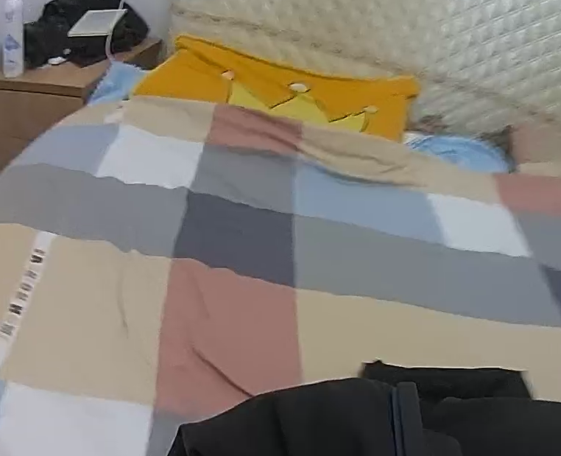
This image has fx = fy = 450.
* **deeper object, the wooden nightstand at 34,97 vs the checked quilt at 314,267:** the wooden nightstand
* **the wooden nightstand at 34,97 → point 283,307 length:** 89 centimetres
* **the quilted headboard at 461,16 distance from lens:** 100 centimetres
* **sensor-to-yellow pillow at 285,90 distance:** 99 centimetres
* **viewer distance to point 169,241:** 65 centimetres
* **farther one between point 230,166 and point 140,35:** point 140,35
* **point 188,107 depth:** 90 centimetres
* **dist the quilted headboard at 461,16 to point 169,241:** 89 centimetres
